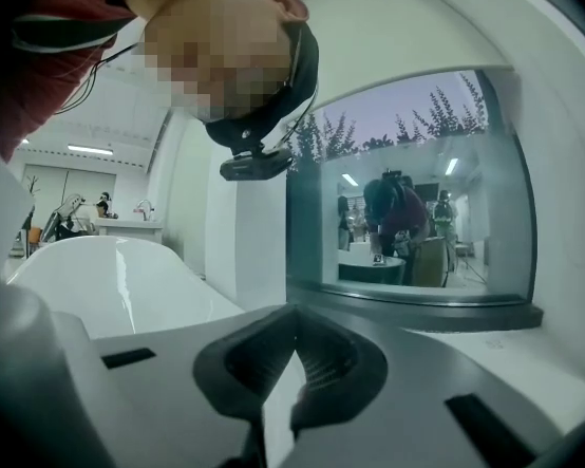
How much larger is the depth of pixel <339, 272> than that of pixel <284, 294>? about 0.128 metres
How much distance separates the camera from pixel <211, 223>? about 0.486 metres
I'm wondering how far pixel <284, 294> is from pixel <346, 97>. about 0.708 metres
If you measured from the camera, would pixel <346, 97> or pixel <370, 232> be closer? pixel <346, 97>
